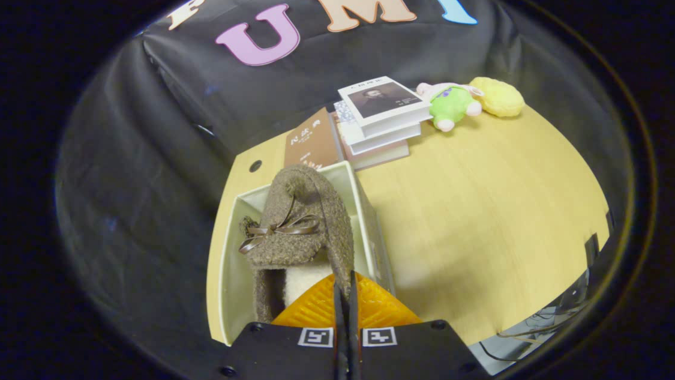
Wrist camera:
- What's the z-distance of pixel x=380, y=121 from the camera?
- 37.6 cm.
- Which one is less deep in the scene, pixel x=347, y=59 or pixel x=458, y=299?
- Pixel x=458, y=299.
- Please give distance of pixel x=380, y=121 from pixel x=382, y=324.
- 39.0 cm.
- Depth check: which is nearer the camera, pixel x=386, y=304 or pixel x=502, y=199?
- Pixel x=386, y=304.
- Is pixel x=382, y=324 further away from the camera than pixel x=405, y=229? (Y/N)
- N.
